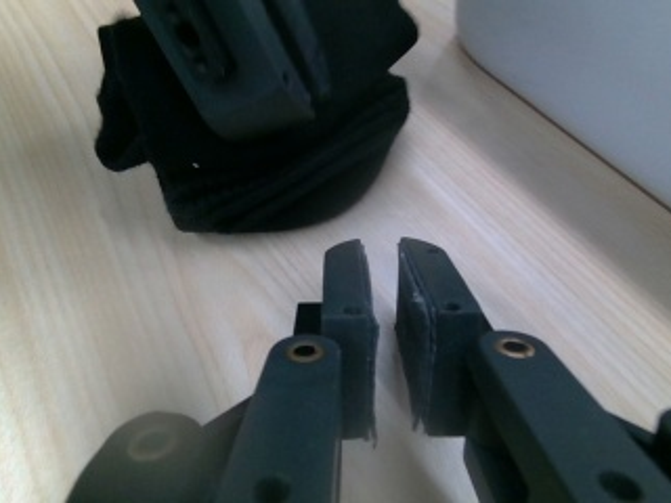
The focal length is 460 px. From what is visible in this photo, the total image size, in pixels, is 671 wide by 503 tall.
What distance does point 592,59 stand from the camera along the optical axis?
4.86 inches

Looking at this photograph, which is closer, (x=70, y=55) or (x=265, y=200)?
(x=265, y=200)

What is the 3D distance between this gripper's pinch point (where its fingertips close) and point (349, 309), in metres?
0.041

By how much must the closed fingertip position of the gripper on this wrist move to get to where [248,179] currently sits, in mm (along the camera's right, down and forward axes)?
(-33, -26, 10)

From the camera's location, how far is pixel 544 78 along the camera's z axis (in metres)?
0.142

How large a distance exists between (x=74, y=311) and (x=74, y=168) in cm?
5.4

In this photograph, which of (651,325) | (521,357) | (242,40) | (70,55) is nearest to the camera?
(521,357)

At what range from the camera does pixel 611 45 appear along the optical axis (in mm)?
116

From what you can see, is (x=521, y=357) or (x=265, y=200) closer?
(x=521, y=357)

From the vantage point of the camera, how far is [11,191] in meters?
0.149

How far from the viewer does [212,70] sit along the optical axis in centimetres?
9.4

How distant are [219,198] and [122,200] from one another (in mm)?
43

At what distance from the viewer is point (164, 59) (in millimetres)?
102

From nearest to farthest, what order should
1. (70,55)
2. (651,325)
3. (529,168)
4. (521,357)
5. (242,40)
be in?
1. (521,357)
2. (242,40)
3. (651,325)
4. (529,168)
5. (70,55)

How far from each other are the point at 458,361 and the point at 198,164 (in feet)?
0.256

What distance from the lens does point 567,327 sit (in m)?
0.115

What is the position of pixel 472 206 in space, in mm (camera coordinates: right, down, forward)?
(41, -14, 136)

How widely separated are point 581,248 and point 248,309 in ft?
0.309

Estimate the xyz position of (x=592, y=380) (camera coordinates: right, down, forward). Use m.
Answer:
(0.062, 0.031, 0.108)

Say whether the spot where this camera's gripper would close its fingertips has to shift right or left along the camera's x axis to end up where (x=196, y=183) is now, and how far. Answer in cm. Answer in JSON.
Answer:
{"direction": "left", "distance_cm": 4.7}

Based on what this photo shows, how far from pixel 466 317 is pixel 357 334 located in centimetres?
1.7

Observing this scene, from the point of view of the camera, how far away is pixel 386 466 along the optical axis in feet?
0.334

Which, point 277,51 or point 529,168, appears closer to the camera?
point 277,51

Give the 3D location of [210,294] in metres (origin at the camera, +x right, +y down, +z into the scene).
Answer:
(-0.034, 0.012, 0.126)

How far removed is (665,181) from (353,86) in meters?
0.090

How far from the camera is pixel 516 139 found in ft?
0.487

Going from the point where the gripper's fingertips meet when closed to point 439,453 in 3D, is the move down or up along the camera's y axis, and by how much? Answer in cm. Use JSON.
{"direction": "down", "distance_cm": 3.9}
